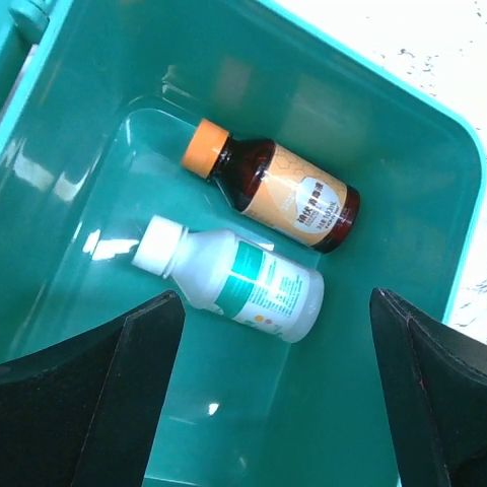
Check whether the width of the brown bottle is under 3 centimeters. no
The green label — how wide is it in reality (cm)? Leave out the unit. 1.3
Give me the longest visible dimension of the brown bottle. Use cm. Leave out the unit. 9.8
